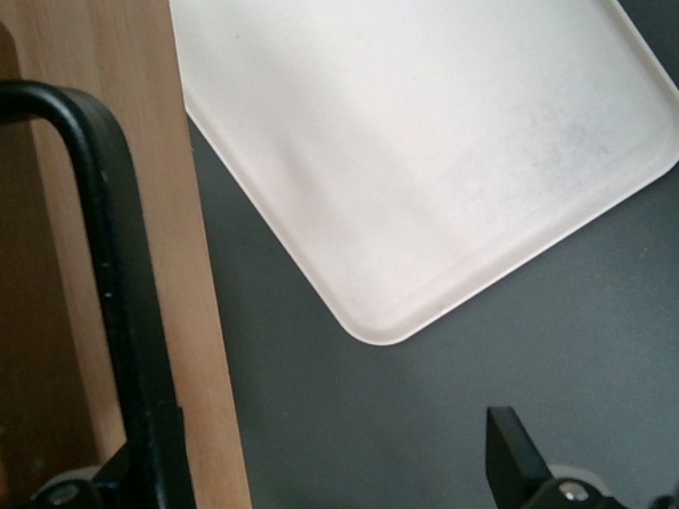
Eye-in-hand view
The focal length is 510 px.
How far off is the tray located at (436, 106) from whoever took this picture in inches? No need to be exact. Return JSON.
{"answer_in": 14}
Pixel (666, 371) or pixel (121, 239), which one's closer? Return JSON.
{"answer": "pixel (121, 239)"}
Is the gap between the camera and the handle located at (117, 294) smaller than 6.4 in? Return JSON.
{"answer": true}
From this vantage point, how far off is pixel (326, 100) in inches? No need to be exact. Return JSON.
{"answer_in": 14}
Does pixel (570, 338) sit beyond the 20 in mark from the camera? Return JSON.
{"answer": false}
